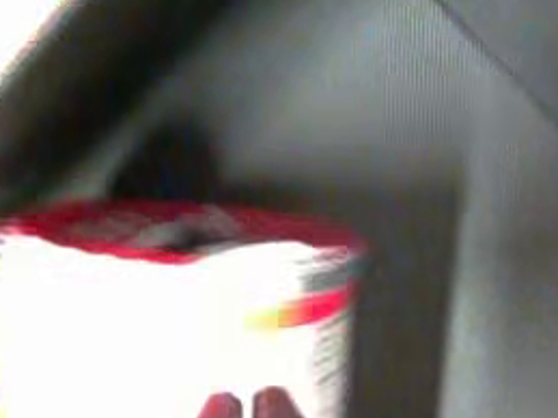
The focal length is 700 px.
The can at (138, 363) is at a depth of 10.9 centimeters.
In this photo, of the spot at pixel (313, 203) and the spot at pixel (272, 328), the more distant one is the spot at pixel (313, 203).
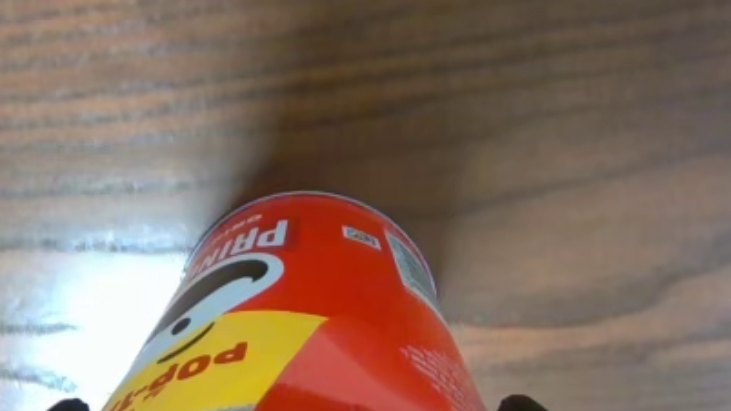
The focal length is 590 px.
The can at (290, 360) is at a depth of 7.0 centimeters.
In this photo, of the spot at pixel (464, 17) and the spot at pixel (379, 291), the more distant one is the spot at pixel (464, 17).
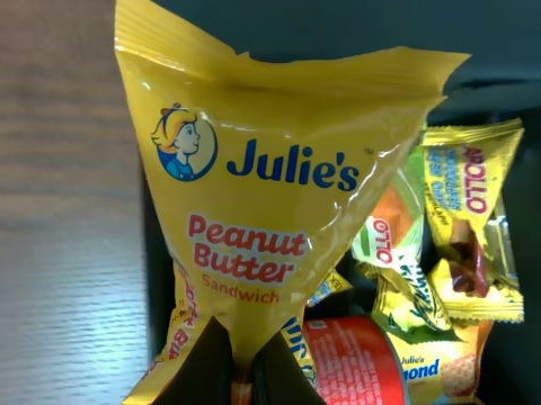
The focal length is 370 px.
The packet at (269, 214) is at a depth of 8.1 centimeters.
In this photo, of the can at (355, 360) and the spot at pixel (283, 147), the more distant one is the can at (355, 360).
